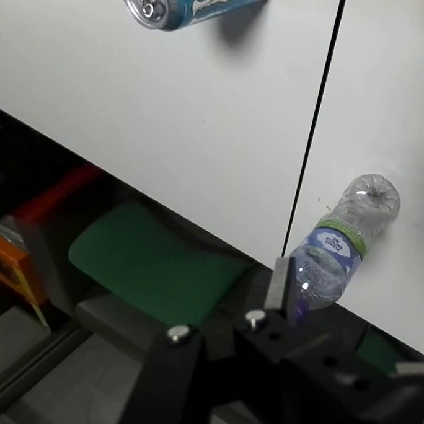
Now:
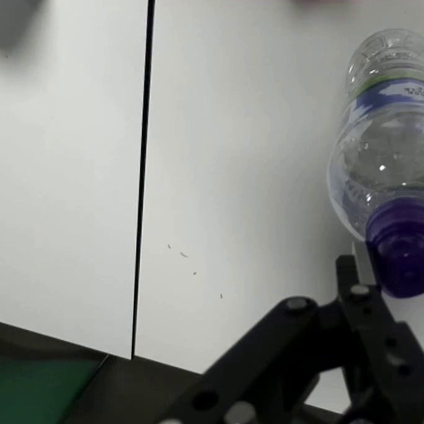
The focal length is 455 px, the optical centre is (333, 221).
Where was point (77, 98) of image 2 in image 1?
[273, 81]
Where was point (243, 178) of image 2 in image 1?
[385, 161]
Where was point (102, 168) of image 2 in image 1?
[282, 134]
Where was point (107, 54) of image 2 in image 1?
[300, 53]
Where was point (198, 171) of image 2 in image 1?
[351, 149]
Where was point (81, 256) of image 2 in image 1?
[257, 193]
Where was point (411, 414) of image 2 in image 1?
on the gripper
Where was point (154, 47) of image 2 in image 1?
[335, 53]
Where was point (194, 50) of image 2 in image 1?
[364, 59]
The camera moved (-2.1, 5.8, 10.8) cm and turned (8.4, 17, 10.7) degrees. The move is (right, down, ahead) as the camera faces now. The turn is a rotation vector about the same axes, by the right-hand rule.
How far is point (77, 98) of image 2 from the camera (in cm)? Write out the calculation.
Same point in image 1: (273, 81)
Lens distortion: small
Corrected for the turn = (273, 81) rotated by (-8.4, -17, -10.7) degrees = (109, 169)
Disparity in y = 169 - 98 = 71 px
Pixels from centre = 169 - 221 = -52 px
Depth = (focal length × move down - pixels from centre × move ahead) / disparity = (455 × 5.8 - (-52) × 10.8) / 71 = (2639 - (-561.6)) / 71 = 3200.6 / 71 = 45.1 cm
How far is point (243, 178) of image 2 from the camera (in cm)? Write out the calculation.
Same point in image 1: (385, 161)
Lens distortion: small
Corrected for the turn = (385, 161) rotated by (-8.4, -17, -10.7) degrees = (244, 232)
Disparity in y = 232 - 178 = 54 px
Pixels from centre = 232 - 221 = 11 px
Depth = (focal length × move down - pixels from centre × move ahead) / disparity = (455 × 5.8 - 11 × 10.8) / 54 = (2639 - 118.8) / 54 = 2520.2 / 54 = 46.7 cm
